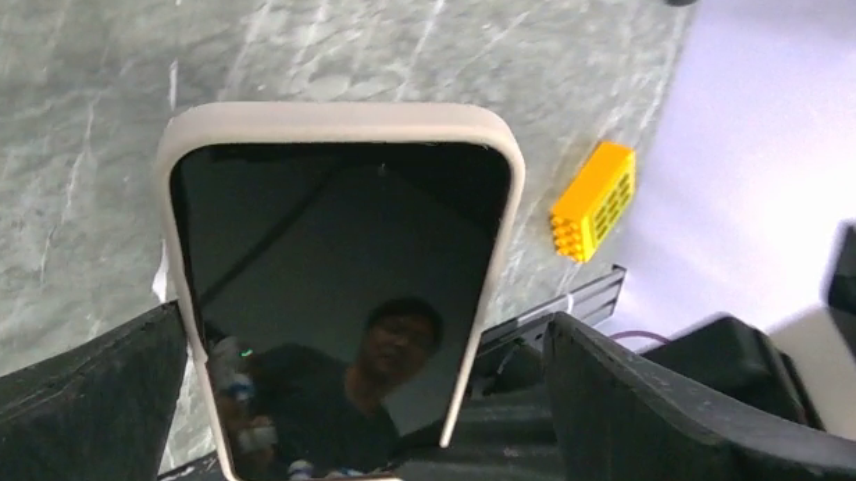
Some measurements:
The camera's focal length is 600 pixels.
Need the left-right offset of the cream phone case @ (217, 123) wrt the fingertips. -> left 2.5 centimeters
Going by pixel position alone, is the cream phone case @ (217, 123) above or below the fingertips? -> above
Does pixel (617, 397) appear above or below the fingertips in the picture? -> below
